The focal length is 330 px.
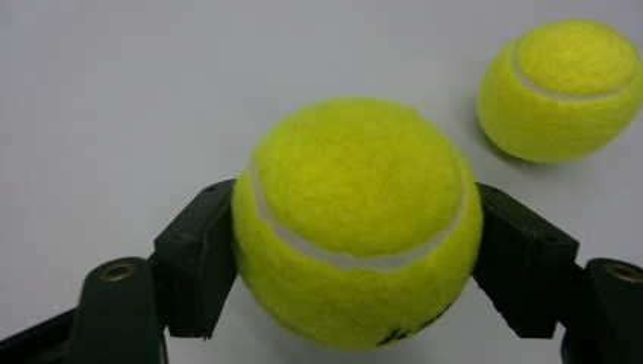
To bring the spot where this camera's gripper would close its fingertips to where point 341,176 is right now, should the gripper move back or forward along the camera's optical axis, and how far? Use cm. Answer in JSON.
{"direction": "back", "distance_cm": 4.1}

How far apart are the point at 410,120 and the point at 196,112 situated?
14.2cm

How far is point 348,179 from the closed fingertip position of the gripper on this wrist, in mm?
42

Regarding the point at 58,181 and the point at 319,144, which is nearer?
the point at 319,144

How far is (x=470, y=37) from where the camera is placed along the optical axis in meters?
0.223

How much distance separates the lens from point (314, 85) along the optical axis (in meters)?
0.199

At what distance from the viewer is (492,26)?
0.228m

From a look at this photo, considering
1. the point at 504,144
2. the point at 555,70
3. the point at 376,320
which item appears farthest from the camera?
the point at 504,144

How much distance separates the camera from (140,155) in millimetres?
174

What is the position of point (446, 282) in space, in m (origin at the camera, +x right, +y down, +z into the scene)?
(0.027, 0.021, 0.069)

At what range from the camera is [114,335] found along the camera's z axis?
1.94 inches

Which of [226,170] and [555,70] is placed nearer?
[555,70]

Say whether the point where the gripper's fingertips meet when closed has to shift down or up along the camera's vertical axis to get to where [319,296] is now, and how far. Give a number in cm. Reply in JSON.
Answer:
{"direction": "down", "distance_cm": 1.7}

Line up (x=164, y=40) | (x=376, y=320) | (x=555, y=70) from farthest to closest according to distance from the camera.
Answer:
(x=164, y=40) > (x=555, y=70) > (x=376, y=320)

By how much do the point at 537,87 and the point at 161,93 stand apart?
0.193 metres

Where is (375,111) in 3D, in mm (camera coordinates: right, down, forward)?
(14, -18, 83)

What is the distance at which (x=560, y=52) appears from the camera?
0.135 metres

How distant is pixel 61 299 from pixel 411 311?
15.4cm

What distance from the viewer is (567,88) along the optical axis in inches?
5.23

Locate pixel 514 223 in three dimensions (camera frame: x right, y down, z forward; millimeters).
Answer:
(44, 10, 75)

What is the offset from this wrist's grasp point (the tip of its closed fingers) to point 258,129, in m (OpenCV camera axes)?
(-0.044, -0.036, 0.072)

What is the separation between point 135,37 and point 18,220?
0.414ft

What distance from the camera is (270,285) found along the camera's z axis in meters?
0.072

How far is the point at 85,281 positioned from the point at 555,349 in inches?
6.57

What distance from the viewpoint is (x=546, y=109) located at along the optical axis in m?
0.138

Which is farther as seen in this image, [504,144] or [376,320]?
[504,144]

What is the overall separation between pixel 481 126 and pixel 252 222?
6.48 inches
